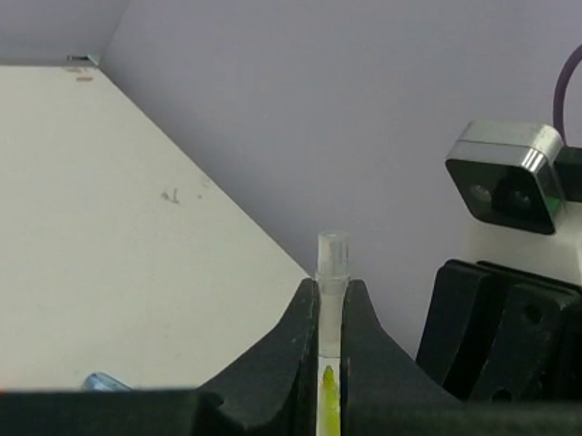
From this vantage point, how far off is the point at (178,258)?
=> 64.8 cm
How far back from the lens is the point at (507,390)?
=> 18.7 cm
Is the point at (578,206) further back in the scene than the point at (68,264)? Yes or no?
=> No
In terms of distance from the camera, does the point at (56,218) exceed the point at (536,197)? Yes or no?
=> Yes
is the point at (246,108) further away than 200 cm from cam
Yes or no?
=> No
